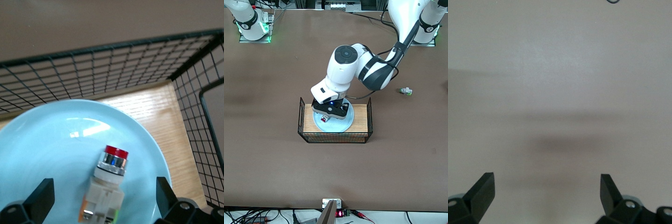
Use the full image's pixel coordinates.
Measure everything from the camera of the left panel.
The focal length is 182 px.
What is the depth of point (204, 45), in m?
0.194
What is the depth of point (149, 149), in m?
0.213
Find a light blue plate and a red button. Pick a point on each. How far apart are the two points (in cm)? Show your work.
Light blue plate: at (26, 153), depth ~ 19.6 cm
Red button: at (105, 191), depth ~ 18.1 cm
Offset in the image plane ~ 9.3 cm
Depth offset = 19.6 - 18.1 = 1.5 cm
Distance = sqrt(offset in the image plane**2 + depth offset**2) = sqrt(9.3**2 + 1.5**2) = 9.4 cm
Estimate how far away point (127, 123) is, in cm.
21.1
